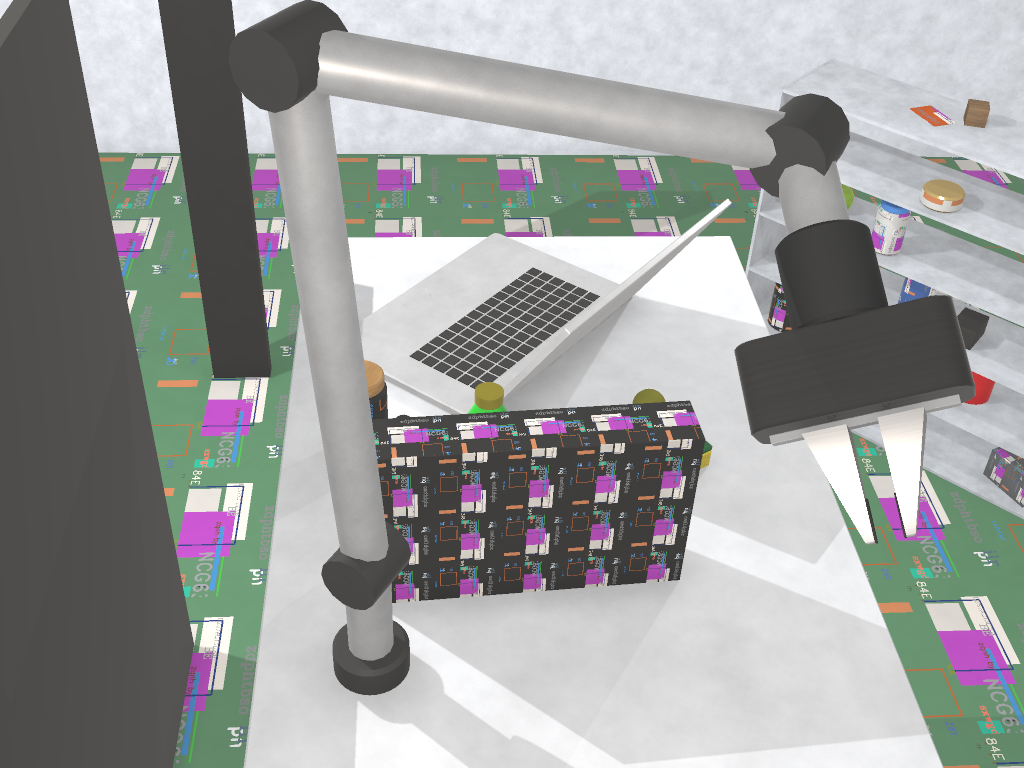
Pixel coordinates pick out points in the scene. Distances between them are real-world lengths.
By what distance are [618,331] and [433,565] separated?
1.706 feet

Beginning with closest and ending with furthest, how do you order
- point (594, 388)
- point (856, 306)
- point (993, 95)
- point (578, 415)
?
point (856, 306)
point (578, 415)
point (594, 388)
point (993, 95)

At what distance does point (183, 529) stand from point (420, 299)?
3.788 ft

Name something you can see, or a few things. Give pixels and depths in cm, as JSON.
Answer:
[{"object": "laptop", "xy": [497, 318], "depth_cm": 156.0}]

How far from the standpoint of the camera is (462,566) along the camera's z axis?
46.08 inches

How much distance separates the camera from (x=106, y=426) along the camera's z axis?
1.654 meters

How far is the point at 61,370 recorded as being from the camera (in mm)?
1449

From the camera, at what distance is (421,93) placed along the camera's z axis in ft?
2.530

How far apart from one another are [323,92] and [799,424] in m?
0.375

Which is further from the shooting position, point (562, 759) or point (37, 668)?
point (37, 668)

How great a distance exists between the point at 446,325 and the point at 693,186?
236.1 centimetres

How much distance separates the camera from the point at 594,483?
112.5cm

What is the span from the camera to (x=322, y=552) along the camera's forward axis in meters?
1.240

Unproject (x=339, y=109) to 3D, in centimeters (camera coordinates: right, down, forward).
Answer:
(-53.8, -85.6, 373.3)

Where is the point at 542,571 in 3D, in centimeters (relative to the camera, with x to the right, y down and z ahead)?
(3.0, 18.6, 119.1)

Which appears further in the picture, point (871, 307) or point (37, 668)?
point (37, 668)

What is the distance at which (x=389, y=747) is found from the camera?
41.71 inches

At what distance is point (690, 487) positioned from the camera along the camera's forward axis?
1.146 metres
